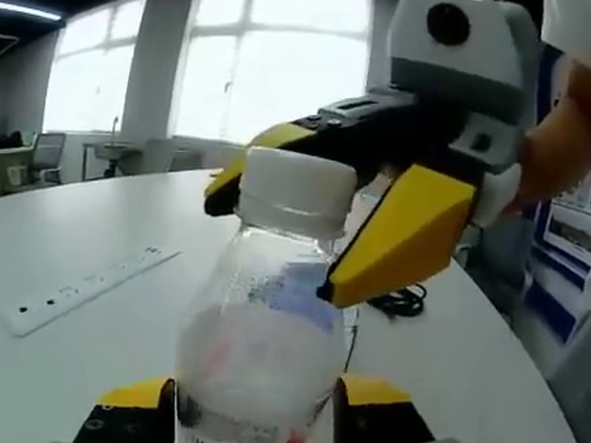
the white cap at (291, 192) width estimate - 1.9 cm.
the bottle at (253, 365) depth estimate - 7.3 cm.
the white cap at (291, 192) observed depth - 6.9 cm.
the white cap at (291, 192) real-world length - 2.8 cm.
